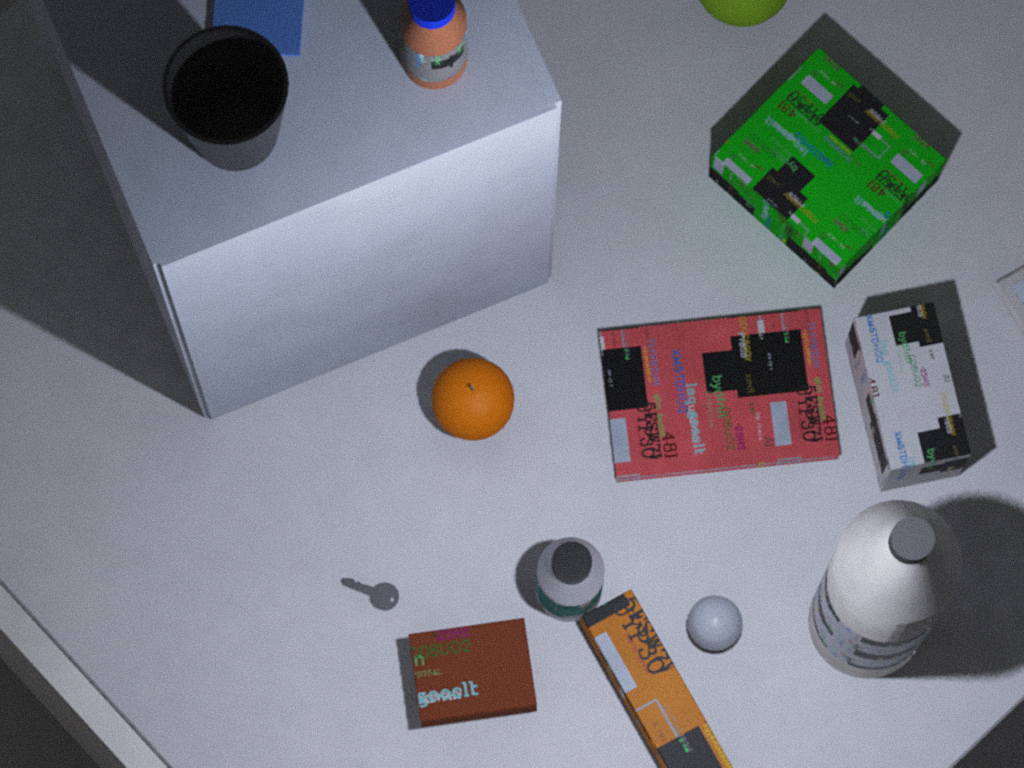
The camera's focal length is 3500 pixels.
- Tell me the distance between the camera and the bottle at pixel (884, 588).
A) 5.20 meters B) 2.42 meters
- B
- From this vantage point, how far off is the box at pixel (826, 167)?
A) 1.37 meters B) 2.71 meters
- B
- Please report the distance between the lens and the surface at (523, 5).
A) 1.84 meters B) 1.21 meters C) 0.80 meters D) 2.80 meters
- D
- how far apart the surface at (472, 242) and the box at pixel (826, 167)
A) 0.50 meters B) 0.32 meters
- B
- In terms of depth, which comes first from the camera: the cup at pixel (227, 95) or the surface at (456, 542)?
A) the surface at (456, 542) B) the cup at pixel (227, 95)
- B
